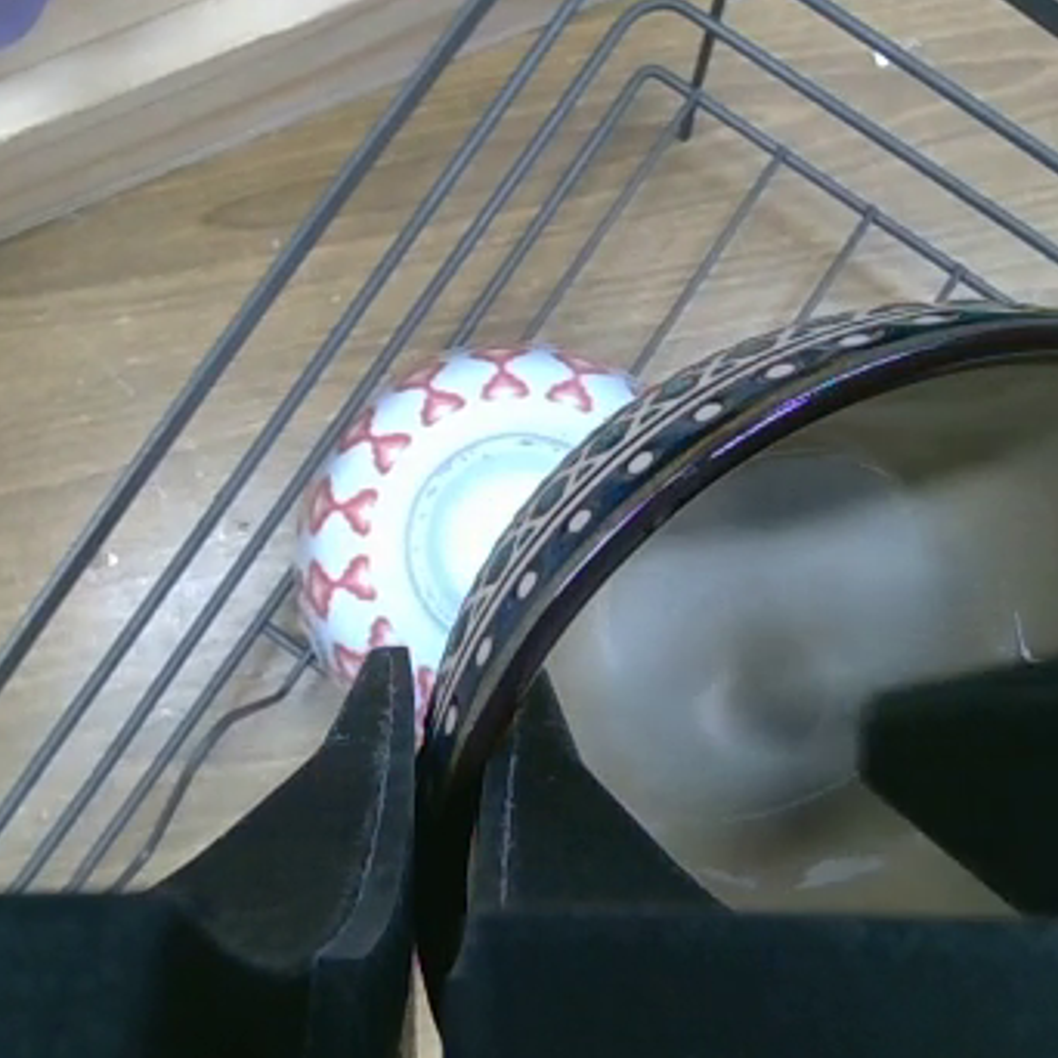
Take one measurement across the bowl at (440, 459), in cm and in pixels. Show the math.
Real size: about 9.4 cm
Edge pixels: (322, 661), (533, 344)
Apparent size = sqrt((533 - 322)^2 + (661 - 344)^2) = 381 px
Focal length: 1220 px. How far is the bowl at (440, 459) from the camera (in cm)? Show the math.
Depth = focal length * real size / apparent size = 1220 * 9.4 / 381 = 30.1 cm
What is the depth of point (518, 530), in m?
0.127
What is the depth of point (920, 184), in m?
0.366
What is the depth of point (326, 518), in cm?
29.4
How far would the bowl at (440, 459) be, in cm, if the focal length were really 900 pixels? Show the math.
Depth = focal length * real size / apparent size = 900 * 9.4 / 381 = 22.2 cm
